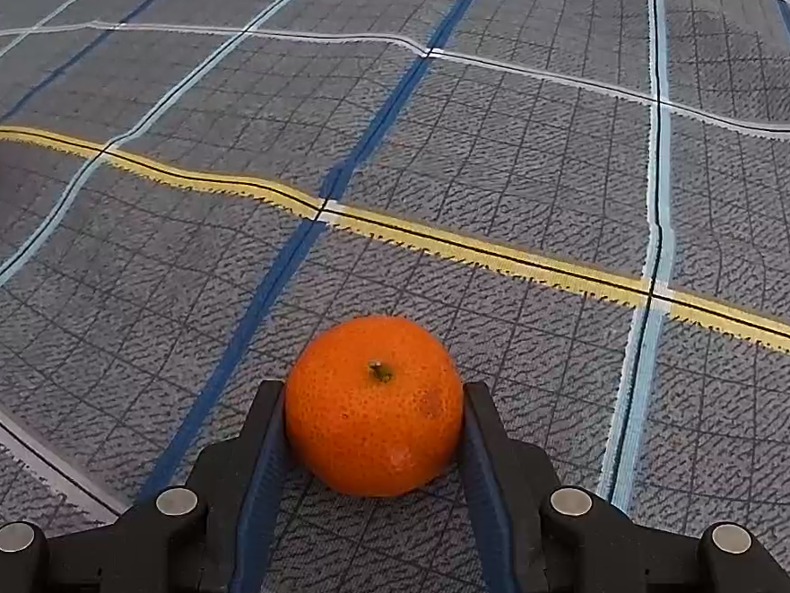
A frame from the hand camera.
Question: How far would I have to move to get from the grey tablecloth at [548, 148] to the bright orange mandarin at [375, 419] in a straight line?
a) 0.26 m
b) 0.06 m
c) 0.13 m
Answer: c

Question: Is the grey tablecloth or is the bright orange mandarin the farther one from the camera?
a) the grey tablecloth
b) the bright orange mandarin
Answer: a

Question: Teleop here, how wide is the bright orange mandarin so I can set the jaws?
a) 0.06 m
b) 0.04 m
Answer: b

